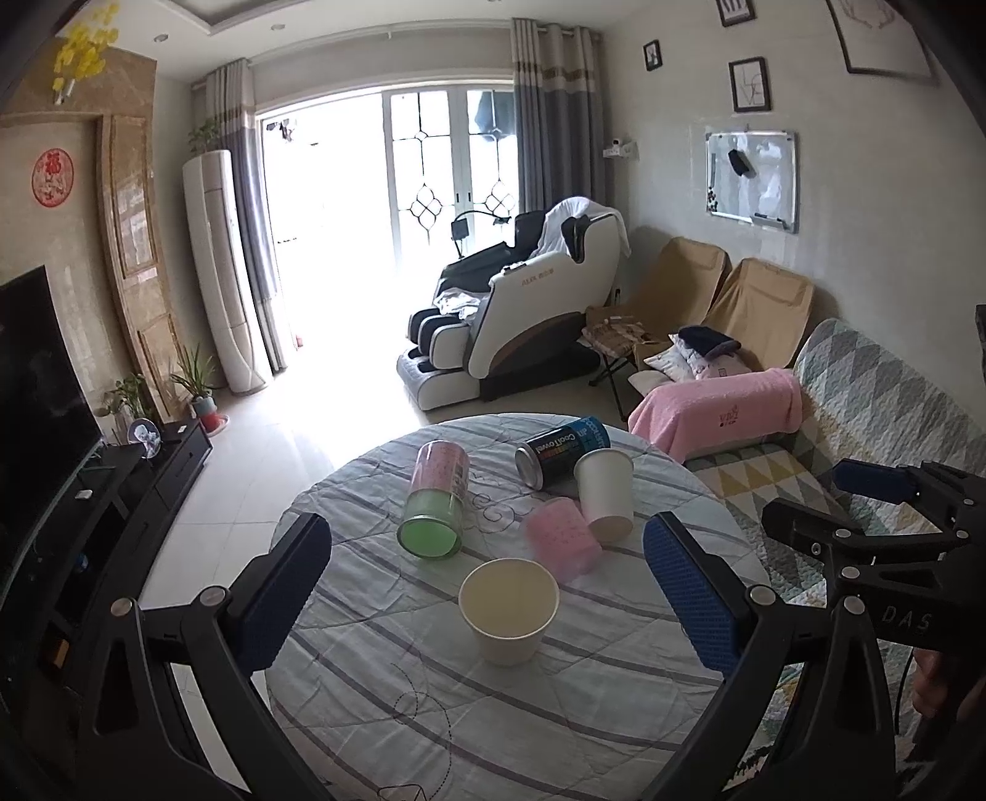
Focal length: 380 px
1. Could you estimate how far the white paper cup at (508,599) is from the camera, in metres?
~0.253 metres.
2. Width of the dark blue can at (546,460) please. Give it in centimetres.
~6.0 centimetres.
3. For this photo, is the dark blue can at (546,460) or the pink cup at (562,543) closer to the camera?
The pink cup.
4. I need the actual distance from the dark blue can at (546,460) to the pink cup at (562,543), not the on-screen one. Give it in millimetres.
~119 millimetres.
